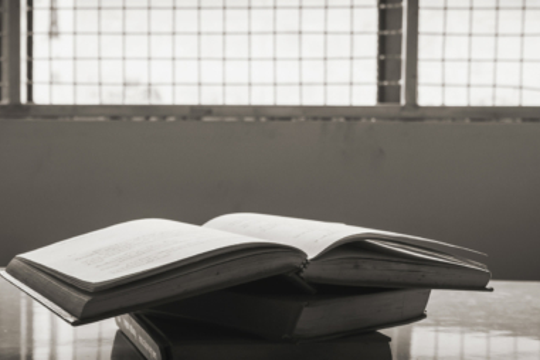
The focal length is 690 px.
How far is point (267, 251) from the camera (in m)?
0.53
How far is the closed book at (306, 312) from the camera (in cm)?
54.3
